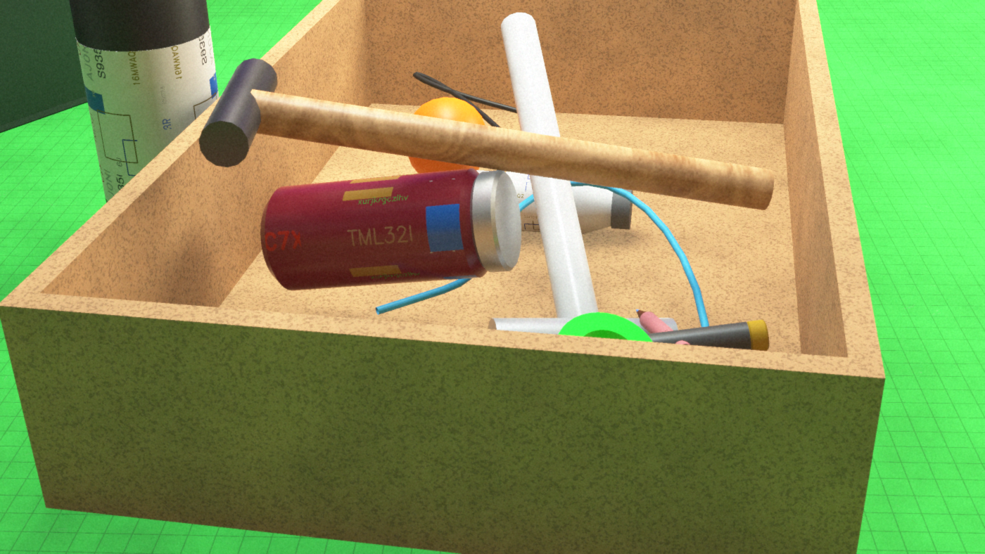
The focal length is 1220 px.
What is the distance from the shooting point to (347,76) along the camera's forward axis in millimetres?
1049

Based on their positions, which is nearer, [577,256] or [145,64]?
[577,256]

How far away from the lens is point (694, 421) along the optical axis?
1.748 feet

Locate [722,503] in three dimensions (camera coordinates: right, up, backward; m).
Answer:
(0.103, -0.102, -0.551)

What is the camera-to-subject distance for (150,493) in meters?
0.611

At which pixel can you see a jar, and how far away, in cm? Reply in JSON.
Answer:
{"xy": [392, 229], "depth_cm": 71.0}

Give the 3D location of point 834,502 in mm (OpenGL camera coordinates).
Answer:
(151, -99, -540)

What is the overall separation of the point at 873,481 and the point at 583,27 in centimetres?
54.6

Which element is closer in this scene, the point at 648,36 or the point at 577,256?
the point at 577,256

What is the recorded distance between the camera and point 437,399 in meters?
0.552

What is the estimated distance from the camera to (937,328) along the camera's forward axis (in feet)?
2.527

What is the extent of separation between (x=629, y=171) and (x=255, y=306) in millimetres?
264

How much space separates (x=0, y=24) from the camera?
102.6cm

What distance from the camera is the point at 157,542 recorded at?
0.604 metres

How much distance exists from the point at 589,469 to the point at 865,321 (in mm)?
140

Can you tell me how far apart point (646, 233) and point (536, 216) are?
0.275 feet

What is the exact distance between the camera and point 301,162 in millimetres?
946

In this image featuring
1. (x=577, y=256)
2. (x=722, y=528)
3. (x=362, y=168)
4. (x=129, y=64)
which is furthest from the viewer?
(x=362, y=168)
